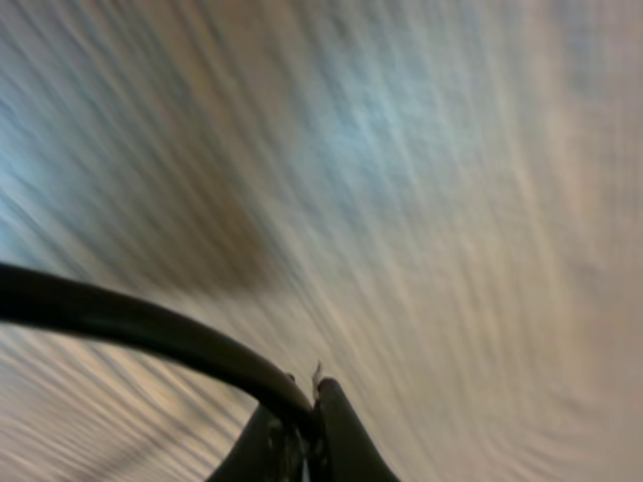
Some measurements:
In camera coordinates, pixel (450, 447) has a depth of 19 cm.
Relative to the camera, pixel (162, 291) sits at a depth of 11 cm.
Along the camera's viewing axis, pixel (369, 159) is 10 cm out.
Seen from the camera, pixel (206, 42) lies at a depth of 8 cm.
